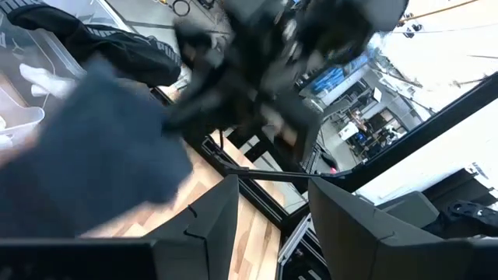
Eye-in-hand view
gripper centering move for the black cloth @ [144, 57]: 18.7 centimetres left, 4.6 centimetres up
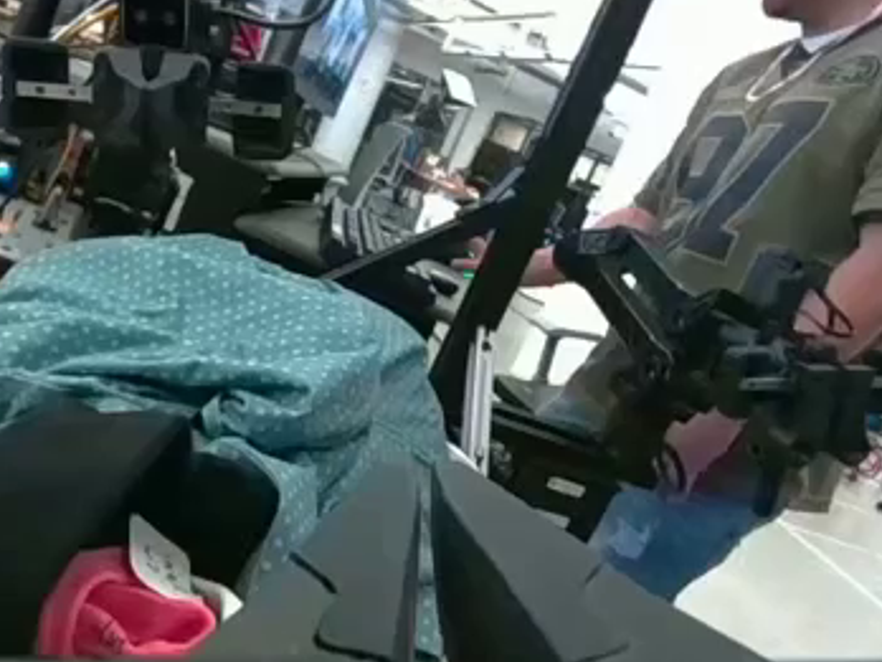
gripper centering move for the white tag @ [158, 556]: 8.1 centimetres left, 11.9 centimetres down
